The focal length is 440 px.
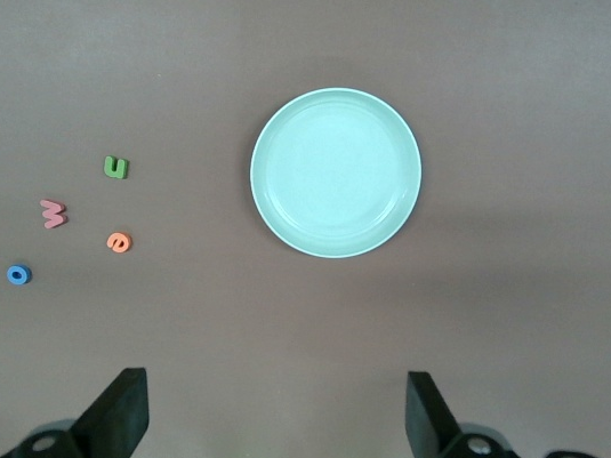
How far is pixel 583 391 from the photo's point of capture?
621mm

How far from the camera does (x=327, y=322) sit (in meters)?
0.589

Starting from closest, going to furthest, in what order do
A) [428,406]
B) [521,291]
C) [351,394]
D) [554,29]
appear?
[428,406], [554,29], [521,291], [351,394]

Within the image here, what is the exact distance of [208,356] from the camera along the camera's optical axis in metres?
0.601

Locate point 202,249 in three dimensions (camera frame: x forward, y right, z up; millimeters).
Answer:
(561, -130, -26)

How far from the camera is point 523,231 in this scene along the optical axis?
1.830 feet

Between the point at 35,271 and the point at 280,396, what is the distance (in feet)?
1.189

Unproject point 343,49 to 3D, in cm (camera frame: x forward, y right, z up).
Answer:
(49.9, 4.3, 20.5)

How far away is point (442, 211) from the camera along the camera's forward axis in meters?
0.550

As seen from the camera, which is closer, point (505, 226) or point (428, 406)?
point (428, 406)

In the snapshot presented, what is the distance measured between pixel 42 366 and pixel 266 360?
0.305m

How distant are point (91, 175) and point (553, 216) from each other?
22.63 inches

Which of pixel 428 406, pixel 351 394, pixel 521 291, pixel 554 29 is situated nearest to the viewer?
pixel 428 406

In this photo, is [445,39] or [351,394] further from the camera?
[351,394]

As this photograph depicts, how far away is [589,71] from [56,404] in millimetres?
815

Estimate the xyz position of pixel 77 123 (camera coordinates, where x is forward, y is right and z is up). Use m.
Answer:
(0.517, -0.269, 0.124)

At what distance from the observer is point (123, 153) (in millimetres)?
527

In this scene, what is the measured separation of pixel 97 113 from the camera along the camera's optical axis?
51.4cm

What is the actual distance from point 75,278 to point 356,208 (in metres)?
0.370

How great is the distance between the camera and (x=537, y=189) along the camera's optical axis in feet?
1.784

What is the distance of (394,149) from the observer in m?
0.520

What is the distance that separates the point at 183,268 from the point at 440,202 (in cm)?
33.5

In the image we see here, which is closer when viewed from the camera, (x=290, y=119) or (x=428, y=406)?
(x=428, y=406)
